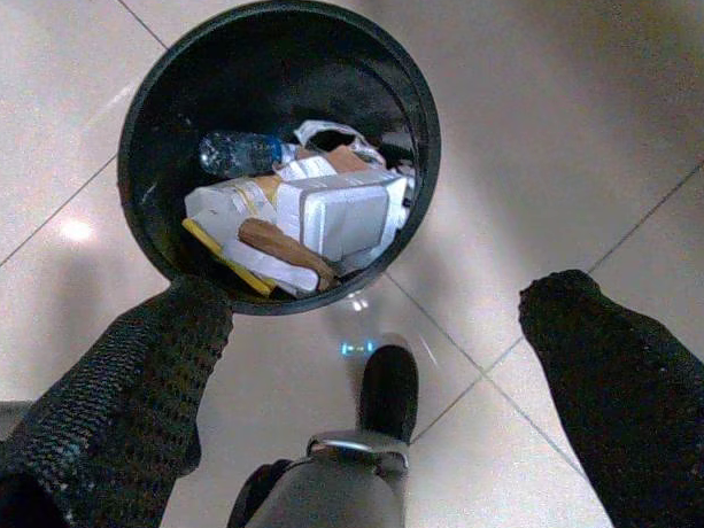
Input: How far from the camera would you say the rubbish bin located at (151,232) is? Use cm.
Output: 40.1
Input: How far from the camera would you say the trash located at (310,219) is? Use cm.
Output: 42.0
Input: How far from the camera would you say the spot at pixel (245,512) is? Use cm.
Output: 23.7
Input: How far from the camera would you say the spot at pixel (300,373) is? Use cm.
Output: 60.0
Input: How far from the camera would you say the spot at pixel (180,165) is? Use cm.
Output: 47.4
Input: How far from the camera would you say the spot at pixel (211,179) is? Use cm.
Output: 50.6
